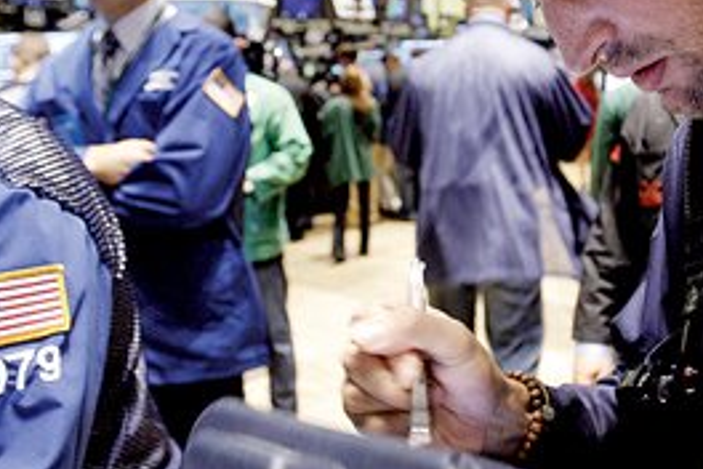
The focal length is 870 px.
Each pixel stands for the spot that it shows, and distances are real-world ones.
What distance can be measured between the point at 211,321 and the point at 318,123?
5.30 metres

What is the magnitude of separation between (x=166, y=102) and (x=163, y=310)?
591 millimetres

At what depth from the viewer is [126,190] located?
2481 mm

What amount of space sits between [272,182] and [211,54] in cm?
109

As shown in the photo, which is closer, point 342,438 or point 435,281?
point 342,438

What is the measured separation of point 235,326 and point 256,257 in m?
1.17

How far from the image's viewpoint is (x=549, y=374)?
4.31 meters

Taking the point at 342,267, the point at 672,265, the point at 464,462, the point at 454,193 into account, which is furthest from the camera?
the point at 342,267

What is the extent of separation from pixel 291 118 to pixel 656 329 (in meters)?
2.82

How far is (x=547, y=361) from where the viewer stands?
4.54 metres

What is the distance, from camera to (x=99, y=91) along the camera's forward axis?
2718 mm

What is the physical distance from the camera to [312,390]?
4334mm

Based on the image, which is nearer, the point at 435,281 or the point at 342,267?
the point at 435,281

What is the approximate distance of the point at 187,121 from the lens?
254 cm

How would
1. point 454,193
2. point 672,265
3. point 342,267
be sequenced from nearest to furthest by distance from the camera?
point 672,265
point 454,193
point 342,267

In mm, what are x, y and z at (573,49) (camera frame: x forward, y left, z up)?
(982, -261, 217)

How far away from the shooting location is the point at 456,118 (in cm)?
339

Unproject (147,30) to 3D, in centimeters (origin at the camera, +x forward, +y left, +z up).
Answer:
(268, 60, 61)

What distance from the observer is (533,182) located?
135 inches

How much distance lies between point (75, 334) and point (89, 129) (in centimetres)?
168

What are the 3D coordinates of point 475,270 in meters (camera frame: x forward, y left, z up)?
(3.46, -0.50, -0.14)

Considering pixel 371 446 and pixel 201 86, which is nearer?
pixel 371 446

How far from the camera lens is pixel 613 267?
2.74 meters
